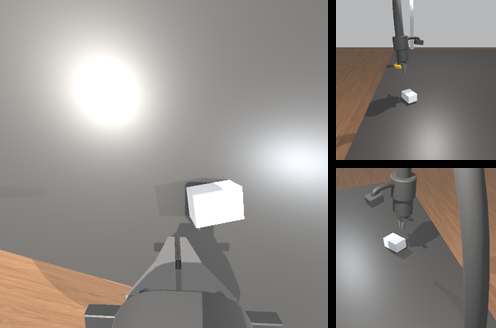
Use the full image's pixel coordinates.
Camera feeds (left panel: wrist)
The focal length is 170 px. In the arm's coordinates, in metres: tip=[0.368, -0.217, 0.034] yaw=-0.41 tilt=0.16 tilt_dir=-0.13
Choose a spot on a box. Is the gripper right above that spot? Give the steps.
Box: at (215, 203)
Where the gripper would land: (163, 195)
Gap right in the picture ~ 0.065 m
Gap up in the picture ~ 0.000 m
Picture right, in the arm's axes = (cos(yaw), sin(yaw)) = (cos(-0.41), sin(-0.41)) = (0.917, -0.399)
Picture up, in the arm's axes = (-sin(yaw), cos(yaw)) = (0.399, 0.917)
Move = gap right * picture right + gap up * picture up = 0.065 * (0.917, -0.399) + 0.000 * (0.399, 0.917) = (0.060, -0.026) m
Target = tip + move = (0.368, -0.217) + (0.060, -0.026) = (0.428, -0.243) m
Distance to move = sqrt(0.060**2 + (-0.026)**2) = 0.065 m
Lined up (within 0.02 m)? 0.065 >= 0.02, so no
